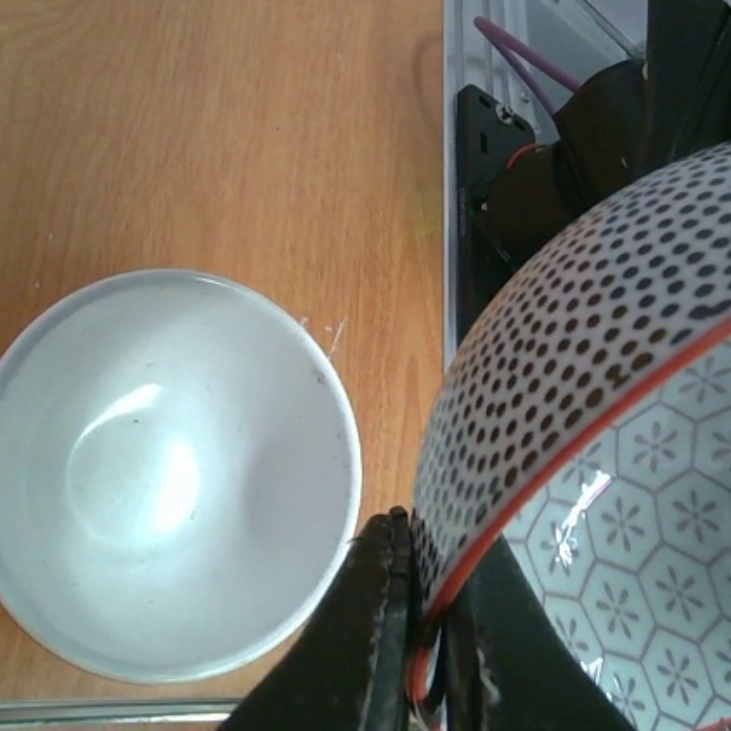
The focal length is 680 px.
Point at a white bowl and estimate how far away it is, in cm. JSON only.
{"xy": [161, 466], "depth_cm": 23.5}
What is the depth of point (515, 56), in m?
0.506
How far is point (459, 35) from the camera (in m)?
0.471
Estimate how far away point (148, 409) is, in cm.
23.7
